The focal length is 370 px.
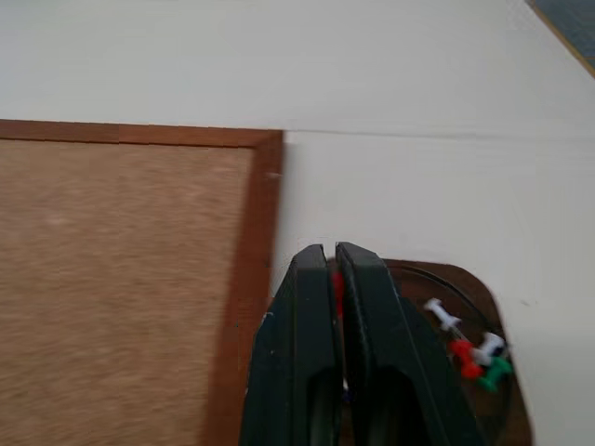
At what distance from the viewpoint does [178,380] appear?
14.2cm

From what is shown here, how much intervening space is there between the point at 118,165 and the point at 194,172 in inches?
1.85

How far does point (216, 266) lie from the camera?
174 millimetres

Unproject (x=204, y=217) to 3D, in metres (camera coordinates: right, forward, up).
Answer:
(-0.046, 0.192, 0.003)

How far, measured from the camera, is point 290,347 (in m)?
0.063

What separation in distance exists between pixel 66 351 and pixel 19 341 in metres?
0.021

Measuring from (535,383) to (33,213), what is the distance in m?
0.254

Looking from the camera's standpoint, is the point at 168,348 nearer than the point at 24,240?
Yes

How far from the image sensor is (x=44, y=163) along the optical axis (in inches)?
8.55

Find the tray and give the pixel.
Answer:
(470, 288)

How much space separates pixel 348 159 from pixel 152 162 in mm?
122

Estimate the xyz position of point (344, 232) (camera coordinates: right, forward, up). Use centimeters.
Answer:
(2.8, 19.9, -0.5)

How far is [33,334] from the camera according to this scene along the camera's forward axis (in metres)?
0.151

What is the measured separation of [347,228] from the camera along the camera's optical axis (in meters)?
0.201

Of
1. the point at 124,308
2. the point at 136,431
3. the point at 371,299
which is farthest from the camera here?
the point at 124,308

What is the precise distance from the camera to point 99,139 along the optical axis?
9.01 inches

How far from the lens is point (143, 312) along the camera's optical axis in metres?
0.159

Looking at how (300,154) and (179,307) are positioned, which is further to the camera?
(300,154)
